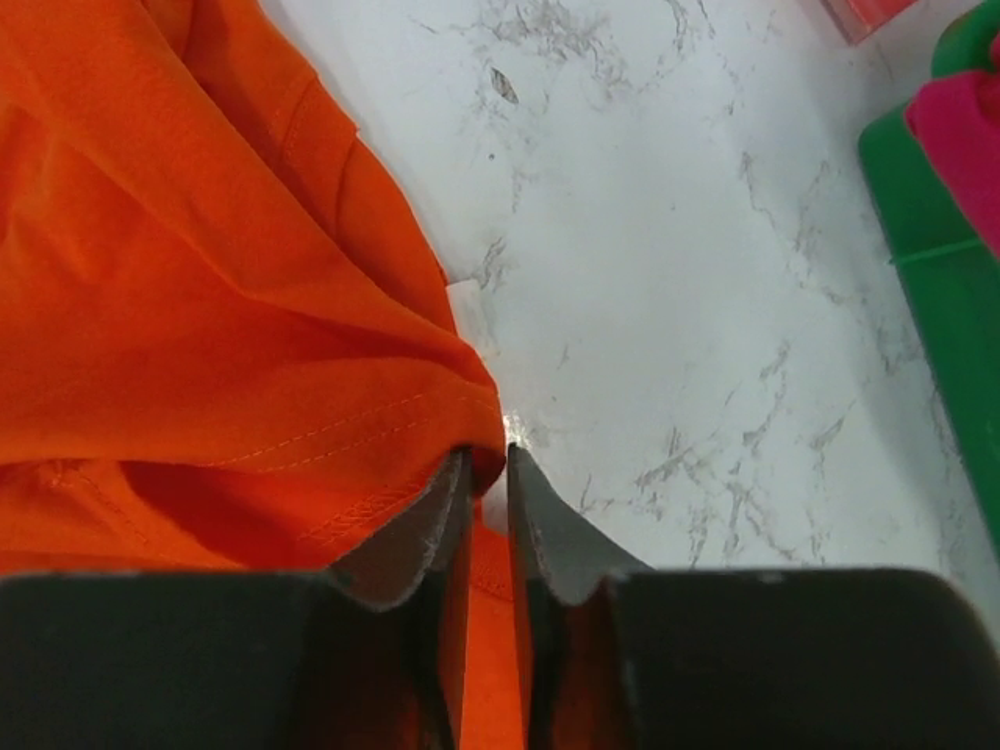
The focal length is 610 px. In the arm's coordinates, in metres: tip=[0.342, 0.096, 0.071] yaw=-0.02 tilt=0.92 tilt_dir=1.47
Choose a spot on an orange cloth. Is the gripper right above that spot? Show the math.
Orange cloth: pixel (238, 374)
Going straight down, the gripper lands at: (484, 456)
Offset right in the image ≈ -0.067 m
Offset up in the image ≈ 0.023 m
Image right, in the arm's axes = (cos(yaw), sin(yaw)) = (cos(-0.02), sin(-0.02)) = (1.000, -0.020)
Image up, in the arm's axes = (-sin(yaw), cos(yaw)) = (0.020, 1.000)
Move = offset right × image right + offset up × image up = -0.067 × (1.000, -0.020) + 0.023 × (0.020, 1.000) = (-0.067, 0.024) m
Goal = tip + move = (0.342, 0.096) + (-0.067, 0.024) = (0.275, 0.120) m
Distance to move = √((-0.067)² + 0.024²) = 0.071 m
Lined up (within 0.02 m)? 0.071 ≥ 0.02, so no
